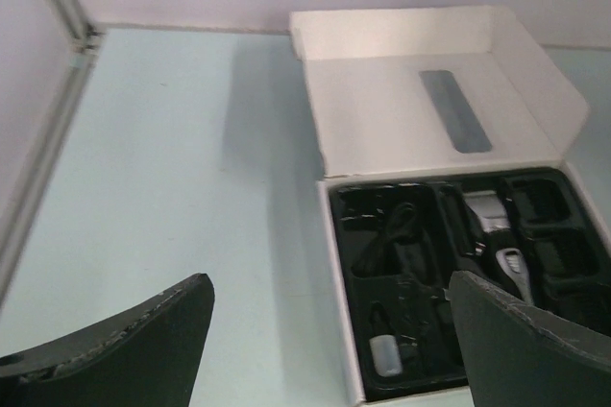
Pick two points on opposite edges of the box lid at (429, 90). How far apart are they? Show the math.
True size: about 28.6 cm
Edges: (308, 94), (572, 86)
Size in the image = sqrt((572 - 308)^2 + (94 - 86)^2) = 264 px
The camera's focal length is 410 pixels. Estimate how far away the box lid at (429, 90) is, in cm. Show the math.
Distance = focal length * true size / size in the image = 410 * 28.6 / 264 = 44.4 cm
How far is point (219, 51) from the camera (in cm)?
57.4
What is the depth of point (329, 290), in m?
0.411
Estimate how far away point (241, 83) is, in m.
0.546
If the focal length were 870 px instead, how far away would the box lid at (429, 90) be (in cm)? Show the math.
Distance = focal length * true size / size in the image = 870 * 28.6 / 264 = 94.2 cm
